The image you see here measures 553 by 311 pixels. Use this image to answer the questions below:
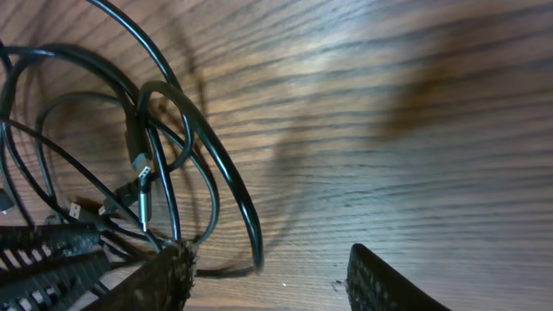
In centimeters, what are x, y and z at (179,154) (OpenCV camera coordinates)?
(-5.7, 0.0, 16.9)

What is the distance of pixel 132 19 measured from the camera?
0.14 m

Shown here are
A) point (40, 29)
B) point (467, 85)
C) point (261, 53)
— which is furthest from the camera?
point (40, 29)

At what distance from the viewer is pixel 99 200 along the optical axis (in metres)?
0.23

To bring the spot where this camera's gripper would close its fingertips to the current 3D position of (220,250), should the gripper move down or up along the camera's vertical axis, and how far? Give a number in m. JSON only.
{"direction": "down", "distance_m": 0.032}

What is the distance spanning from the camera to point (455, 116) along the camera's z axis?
4.15 inches

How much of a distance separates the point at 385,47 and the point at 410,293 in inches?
3.29

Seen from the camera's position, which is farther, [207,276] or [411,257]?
[207,276]

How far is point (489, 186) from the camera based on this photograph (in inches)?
4.39

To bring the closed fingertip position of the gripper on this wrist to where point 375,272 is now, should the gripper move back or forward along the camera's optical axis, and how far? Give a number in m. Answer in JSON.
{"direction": "back", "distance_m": 0.022}

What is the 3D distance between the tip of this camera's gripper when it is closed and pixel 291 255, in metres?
0.08

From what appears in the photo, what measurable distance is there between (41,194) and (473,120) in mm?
321

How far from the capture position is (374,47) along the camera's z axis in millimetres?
106

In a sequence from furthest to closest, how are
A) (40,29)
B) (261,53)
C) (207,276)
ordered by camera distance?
(207,276) → (40,29) → (261,53)

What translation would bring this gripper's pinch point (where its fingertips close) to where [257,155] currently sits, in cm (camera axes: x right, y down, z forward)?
(-0.9, -3.4, 5.3)

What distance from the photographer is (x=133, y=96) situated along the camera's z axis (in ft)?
0.52

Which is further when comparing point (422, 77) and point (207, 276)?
point (207, 276)

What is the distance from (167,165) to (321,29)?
0.388 ft

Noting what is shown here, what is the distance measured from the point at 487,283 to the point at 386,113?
0.10 m

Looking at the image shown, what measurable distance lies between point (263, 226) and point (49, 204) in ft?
0.69

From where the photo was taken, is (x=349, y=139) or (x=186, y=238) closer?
(x=349, y=139)

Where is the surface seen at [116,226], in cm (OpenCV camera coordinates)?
(-12.9, 5.9, 22.8)

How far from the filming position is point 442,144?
112 mm

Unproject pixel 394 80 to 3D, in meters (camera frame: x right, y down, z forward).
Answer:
(0.047, -0.029, 0.108)

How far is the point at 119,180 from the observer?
0.20 meters

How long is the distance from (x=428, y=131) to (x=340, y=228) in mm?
66

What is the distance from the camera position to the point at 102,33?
0.500 feet
